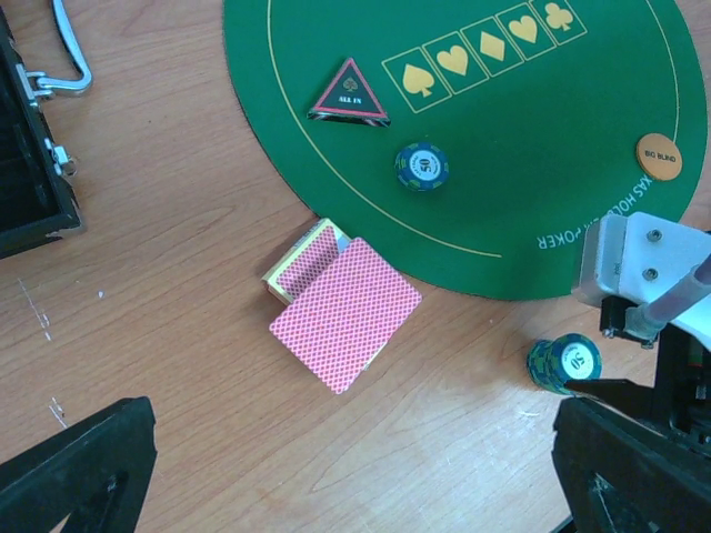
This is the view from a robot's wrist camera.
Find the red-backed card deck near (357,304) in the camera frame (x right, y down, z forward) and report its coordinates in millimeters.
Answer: (4, 24, 294)
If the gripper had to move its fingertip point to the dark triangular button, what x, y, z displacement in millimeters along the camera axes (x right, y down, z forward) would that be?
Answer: (-2, -171, 256)
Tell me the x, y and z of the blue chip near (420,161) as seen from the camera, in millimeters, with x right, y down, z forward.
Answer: (55, -86, 348)
